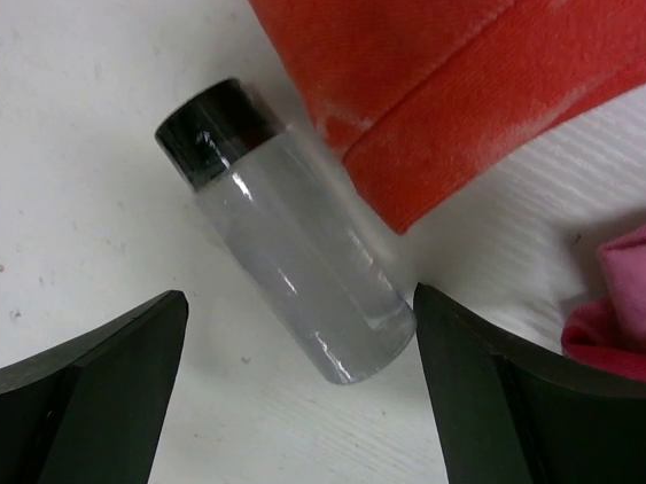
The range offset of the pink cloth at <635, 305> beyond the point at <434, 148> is 0.022 m.
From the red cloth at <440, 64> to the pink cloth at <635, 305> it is 0.076 m.
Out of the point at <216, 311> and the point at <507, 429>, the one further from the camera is the point at <216, 311>.
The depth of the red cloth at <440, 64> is 0.081 m.
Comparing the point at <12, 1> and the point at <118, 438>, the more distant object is the point at <12, 1>.
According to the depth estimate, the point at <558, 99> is 0.080 m from the camera.
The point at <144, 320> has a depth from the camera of 0.112 m.
